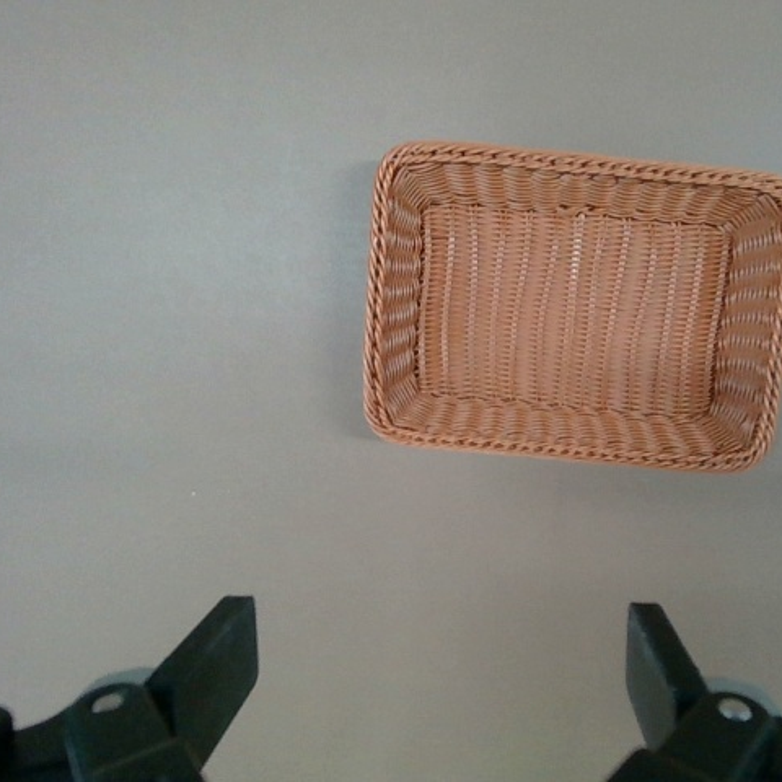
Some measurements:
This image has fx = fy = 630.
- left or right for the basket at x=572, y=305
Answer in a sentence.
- It's right for the basket.
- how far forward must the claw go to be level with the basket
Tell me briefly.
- Roughly 417mm ahead of the tips.
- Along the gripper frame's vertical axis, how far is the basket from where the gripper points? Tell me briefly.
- 110mm up in the wrist view.
